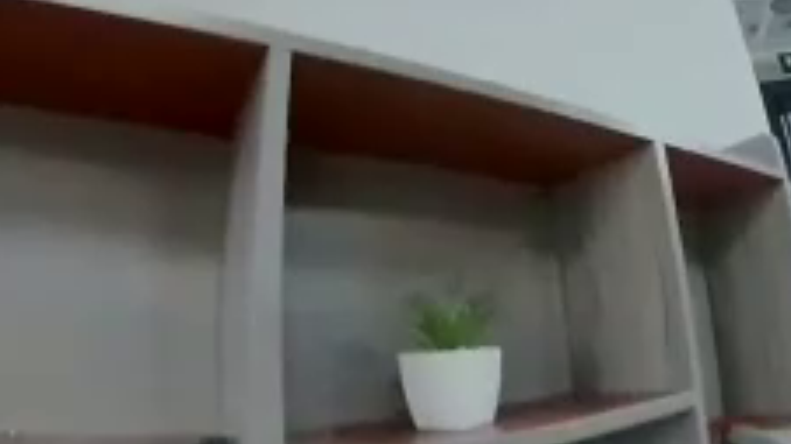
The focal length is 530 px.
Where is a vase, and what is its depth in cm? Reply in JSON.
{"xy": [446, 382], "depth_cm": 30.1}
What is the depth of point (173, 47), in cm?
25.1
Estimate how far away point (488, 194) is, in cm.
48.5
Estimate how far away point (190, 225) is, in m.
0.34
